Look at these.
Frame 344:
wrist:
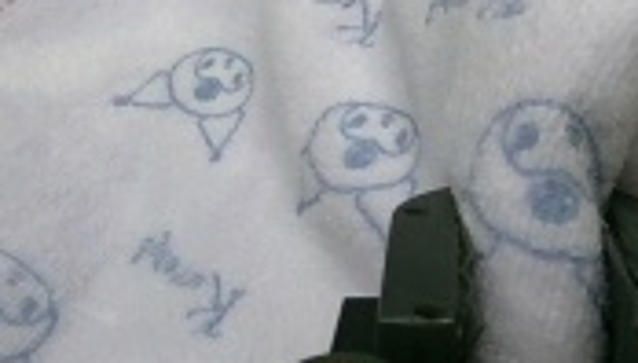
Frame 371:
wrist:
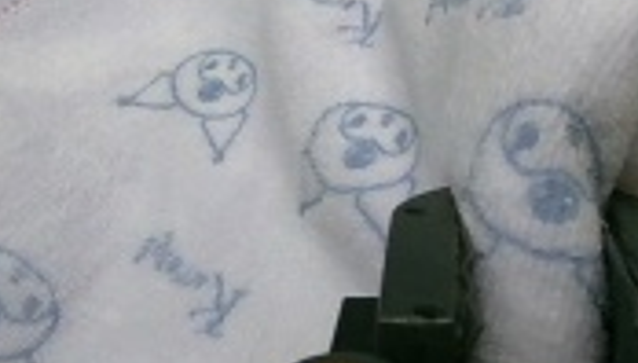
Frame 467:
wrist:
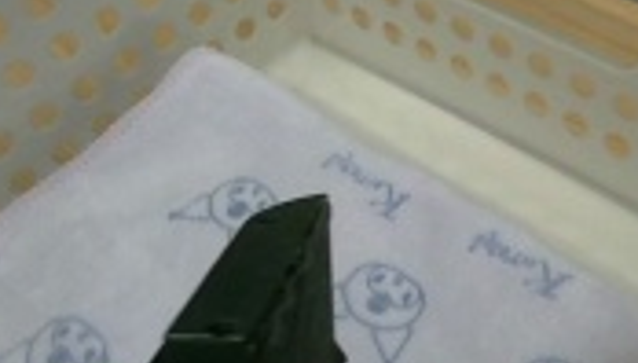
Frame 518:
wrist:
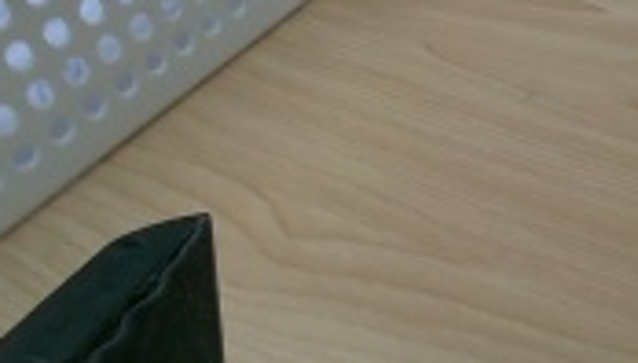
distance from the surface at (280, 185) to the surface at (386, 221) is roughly 45 millimetres
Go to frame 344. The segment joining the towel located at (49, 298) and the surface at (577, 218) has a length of 84 millimetres.
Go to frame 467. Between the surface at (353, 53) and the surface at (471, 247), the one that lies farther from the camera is the surface at (353, 53).
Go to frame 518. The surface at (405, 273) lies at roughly 236 millimetres from the camera.
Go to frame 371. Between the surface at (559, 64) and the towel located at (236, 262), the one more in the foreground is the surface at (559, 64).
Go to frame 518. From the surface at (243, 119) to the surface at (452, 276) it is 120 millimetres.
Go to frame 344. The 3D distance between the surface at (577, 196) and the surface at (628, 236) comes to 7 millimetres.
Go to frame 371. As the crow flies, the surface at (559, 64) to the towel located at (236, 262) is 65 millimetres.
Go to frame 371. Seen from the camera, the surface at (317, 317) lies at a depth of 116 millimetres.
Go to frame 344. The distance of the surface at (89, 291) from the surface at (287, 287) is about 32 millimetres.
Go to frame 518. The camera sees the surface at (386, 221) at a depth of 254 millimetres.
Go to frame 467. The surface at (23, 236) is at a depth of 232 millimetres.
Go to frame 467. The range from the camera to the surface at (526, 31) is 229 millimetres.
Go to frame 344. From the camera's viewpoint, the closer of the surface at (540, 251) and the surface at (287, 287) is the surface at (540, 251).
